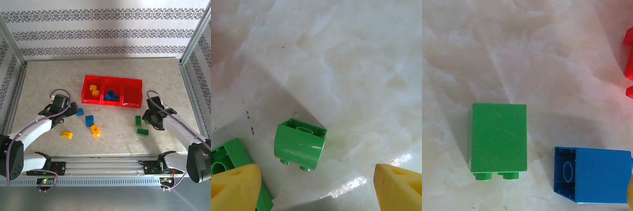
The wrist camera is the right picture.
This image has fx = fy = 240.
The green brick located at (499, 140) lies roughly 42 millimeters from the fingertips.
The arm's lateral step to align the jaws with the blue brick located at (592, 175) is 51 millimeters right.
